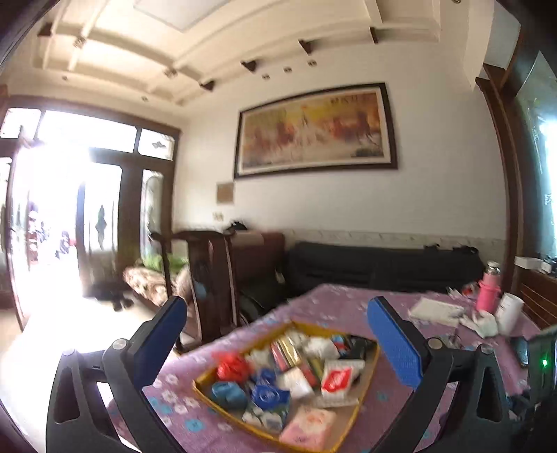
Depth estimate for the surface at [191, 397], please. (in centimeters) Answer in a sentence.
The distance between the lens and the surface at [191, 397] is 24 cm.
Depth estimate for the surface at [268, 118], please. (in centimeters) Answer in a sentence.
The distance between the lens and the surface at [268, 118] is 237 cm.
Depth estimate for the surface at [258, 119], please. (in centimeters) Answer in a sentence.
The distance between the lens and the surface at [258, 119] is 245 cm.
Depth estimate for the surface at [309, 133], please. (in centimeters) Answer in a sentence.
The distance between the lens and the surface at [309, 133] is 211 cm.
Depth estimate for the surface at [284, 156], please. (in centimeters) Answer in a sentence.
The distance between the lens and the surface at [284, 156] is 227 cm.
